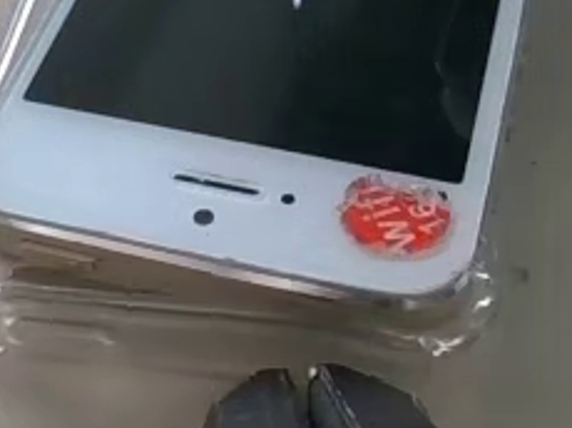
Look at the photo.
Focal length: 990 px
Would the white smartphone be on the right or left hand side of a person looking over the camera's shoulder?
left
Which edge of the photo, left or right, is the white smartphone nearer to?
left
